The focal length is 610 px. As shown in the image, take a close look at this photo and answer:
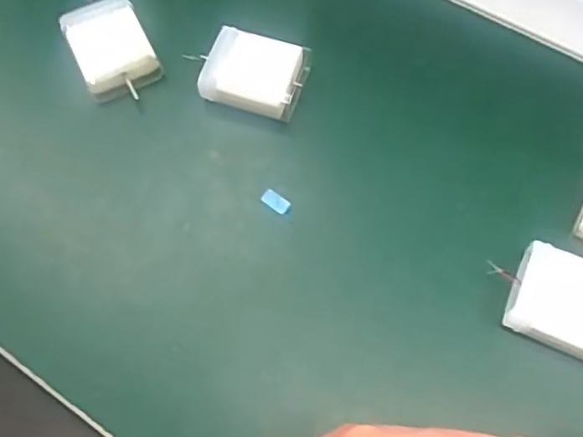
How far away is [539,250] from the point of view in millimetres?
276

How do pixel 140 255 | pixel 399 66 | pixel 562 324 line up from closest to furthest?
pixel 562 324, pixel 140 255, pixel 399 66

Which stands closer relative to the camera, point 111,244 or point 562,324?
point 562,324

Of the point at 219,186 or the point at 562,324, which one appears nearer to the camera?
the point at 562,324

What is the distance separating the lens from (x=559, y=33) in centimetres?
34.0

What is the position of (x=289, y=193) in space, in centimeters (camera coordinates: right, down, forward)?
(-0.1, -1.3, 31.0)

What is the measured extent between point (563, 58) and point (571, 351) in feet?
0.544

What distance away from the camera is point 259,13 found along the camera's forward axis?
1.165 feet

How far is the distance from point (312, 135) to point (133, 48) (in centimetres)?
10.9

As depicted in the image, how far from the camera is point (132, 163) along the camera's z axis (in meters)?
0.322

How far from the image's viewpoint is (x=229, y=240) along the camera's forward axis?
0.301 meters

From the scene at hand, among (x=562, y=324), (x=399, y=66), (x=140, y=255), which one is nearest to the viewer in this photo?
(x=562, y=324)

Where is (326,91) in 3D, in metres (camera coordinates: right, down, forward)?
(0.019, -0.069, 0.330)

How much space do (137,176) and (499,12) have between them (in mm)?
224

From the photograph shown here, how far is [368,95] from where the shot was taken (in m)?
0.329

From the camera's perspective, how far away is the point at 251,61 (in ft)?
1.051

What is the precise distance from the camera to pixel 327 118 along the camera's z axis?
0.324m

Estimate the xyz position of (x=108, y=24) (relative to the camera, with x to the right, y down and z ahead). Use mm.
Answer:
(-99, -105, 329)

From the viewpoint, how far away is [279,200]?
12.09 inches

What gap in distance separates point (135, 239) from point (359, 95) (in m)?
0.141

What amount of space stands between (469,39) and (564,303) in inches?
6.20

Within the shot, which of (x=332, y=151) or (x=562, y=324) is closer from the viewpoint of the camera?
(x=562, y=324)

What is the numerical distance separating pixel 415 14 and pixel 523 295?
0.572ft
